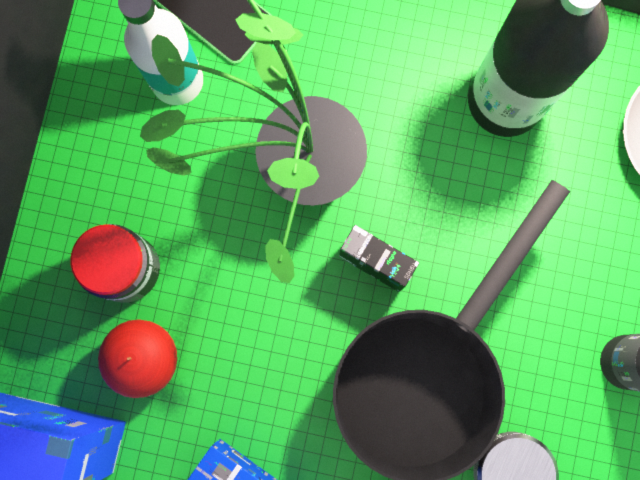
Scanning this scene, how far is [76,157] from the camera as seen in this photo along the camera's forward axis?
1024mm

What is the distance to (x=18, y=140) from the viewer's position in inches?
38.21

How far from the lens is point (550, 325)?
0.997 m

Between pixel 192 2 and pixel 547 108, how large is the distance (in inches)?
16.40

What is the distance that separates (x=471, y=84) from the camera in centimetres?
101.3

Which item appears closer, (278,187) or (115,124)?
(278,187)

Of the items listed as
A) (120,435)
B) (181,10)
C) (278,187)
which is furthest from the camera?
(181,10)

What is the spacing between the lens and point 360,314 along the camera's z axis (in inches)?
39.37

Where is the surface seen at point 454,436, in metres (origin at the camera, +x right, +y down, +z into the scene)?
(0.145, 0.212, 0.979)

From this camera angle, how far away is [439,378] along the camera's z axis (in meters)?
0.987

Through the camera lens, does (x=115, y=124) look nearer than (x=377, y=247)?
No

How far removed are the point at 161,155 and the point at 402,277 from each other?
0.275 meters

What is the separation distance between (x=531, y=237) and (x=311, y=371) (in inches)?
11.01

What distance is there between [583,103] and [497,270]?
256 mm

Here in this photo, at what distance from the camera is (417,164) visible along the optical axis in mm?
1020

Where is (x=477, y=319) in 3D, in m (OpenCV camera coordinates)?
(0.157, 0.079, 0.904)

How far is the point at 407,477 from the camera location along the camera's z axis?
90.1 centimetres

